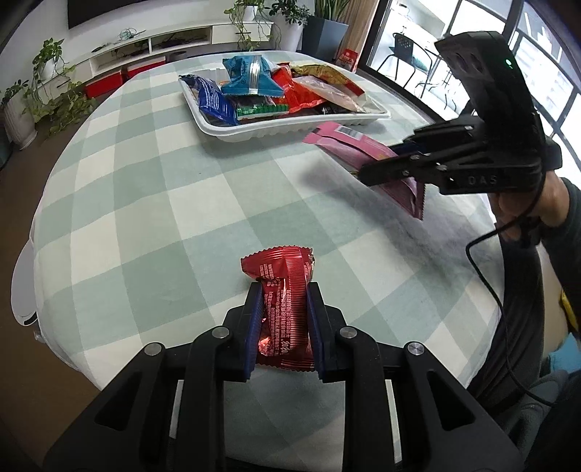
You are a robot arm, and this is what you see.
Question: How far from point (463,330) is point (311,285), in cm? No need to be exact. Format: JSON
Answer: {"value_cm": 18}

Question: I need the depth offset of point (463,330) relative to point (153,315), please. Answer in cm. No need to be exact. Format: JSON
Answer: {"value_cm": 2}

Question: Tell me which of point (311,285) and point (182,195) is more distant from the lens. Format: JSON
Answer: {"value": "point (182,195)"}

